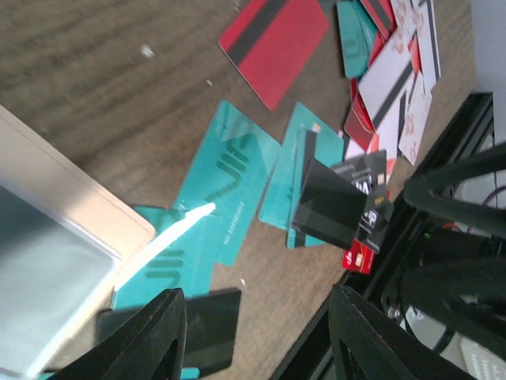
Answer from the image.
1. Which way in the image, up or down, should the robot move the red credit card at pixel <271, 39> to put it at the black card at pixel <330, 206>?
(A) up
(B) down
B
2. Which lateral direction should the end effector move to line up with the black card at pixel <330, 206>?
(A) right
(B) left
A
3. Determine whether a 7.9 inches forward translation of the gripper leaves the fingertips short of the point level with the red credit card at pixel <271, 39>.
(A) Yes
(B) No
B
